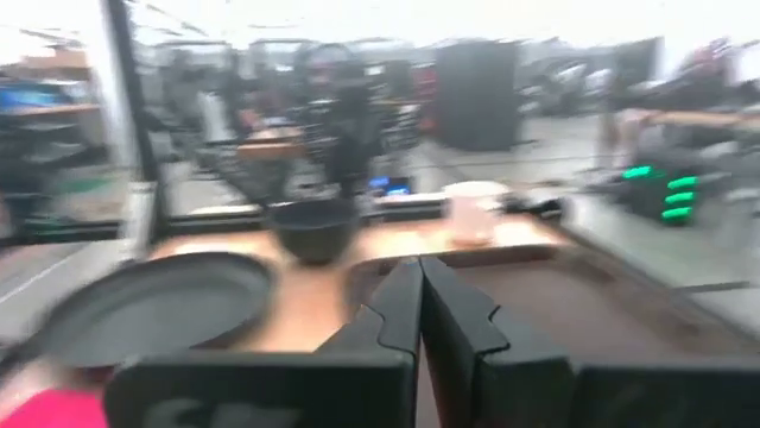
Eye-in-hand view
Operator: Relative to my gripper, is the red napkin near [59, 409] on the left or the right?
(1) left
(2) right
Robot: (1)
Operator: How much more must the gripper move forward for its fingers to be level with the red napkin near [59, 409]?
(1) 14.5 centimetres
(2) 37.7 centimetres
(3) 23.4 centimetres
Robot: (1)
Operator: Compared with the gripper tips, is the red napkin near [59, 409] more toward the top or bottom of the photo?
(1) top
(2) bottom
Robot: (2)
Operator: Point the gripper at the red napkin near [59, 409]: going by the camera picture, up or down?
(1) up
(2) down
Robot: (2)
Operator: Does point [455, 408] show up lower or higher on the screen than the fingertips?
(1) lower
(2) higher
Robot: (1)
